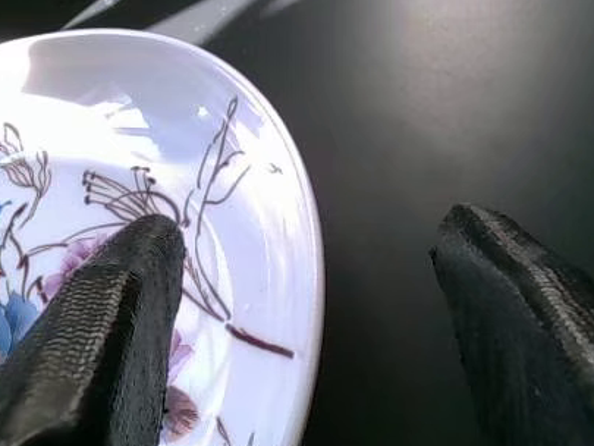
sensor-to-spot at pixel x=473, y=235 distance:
9.3 cm
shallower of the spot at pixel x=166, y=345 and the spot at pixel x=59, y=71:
The spot at pixel x=166, y=345
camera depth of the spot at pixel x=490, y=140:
16.6 cm
